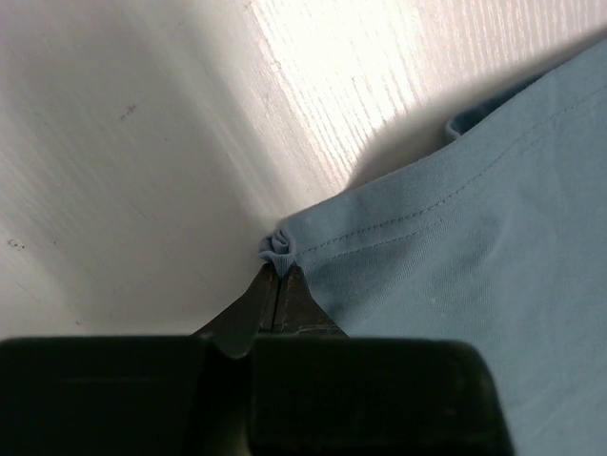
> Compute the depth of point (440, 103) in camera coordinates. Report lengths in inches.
Around 5.3 in.
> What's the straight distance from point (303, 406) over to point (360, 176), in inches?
Around 4.7 in.
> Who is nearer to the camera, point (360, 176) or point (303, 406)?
Point (303, 406).
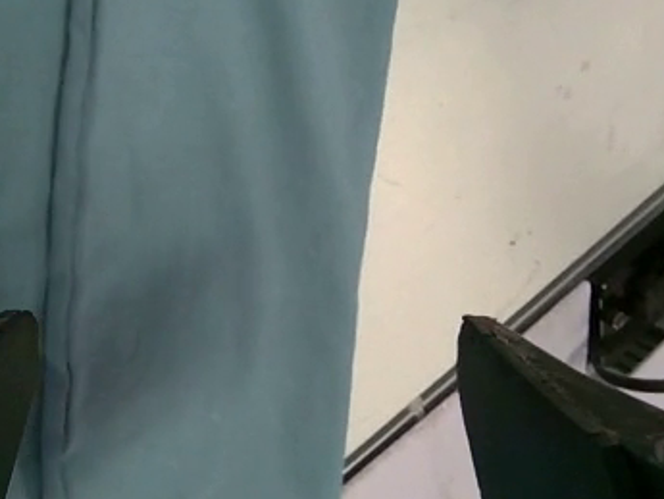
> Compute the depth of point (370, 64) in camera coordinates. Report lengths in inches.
Around 10.7 in.
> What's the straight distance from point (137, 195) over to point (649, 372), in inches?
Around 16.9 in.
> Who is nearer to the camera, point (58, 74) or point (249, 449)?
Point (58, 74).
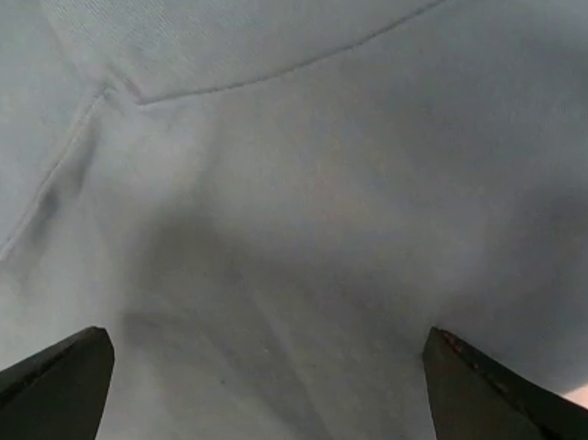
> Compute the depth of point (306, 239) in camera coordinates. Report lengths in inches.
Around 5.8 in.
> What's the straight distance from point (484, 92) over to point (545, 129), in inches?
Around 0.6 in.
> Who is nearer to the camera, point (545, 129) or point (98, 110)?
Point (545, 129).
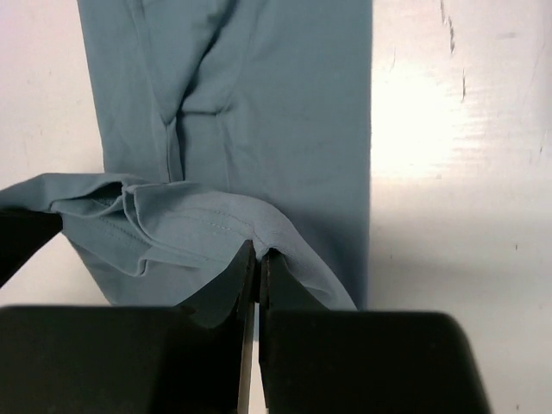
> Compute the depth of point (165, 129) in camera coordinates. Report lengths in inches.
Around 12.6 in.
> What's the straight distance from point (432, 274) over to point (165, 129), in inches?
Around 10.4 in.
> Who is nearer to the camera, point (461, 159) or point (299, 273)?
Point (299, 273).
